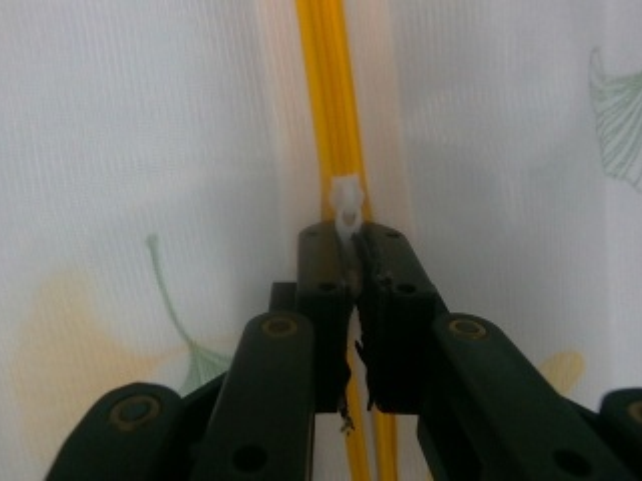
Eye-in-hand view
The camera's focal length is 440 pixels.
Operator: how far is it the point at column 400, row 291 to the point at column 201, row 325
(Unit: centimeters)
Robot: 5.7
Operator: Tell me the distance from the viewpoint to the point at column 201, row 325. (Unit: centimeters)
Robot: 11.1
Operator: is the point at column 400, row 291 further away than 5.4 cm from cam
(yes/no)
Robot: Yes.
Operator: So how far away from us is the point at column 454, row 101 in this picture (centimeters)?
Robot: 11.5
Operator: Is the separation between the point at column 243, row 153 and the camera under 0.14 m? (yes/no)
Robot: Yes.
